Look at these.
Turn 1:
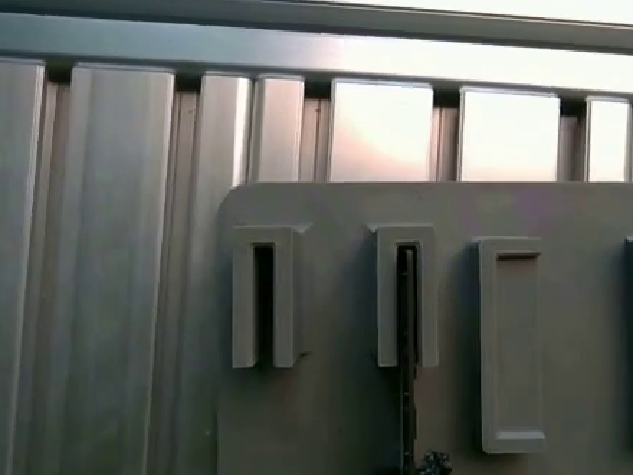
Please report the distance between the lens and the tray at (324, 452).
163 mm.

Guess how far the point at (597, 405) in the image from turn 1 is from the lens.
159 mm.

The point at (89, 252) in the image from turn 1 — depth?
174 mm.

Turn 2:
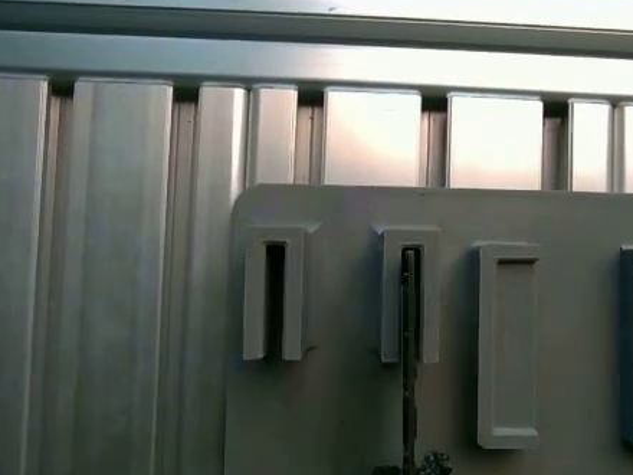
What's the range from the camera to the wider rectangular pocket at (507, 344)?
161 mm.

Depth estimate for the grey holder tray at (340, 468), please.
170 mm.

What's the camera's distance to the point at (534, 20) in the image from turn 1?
170 mm.

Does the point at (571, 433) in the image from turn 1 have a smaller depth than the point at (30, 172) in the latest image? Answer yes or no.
Yes.

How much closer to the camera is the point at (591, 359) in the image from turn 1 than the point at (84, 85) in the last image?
25 mm.

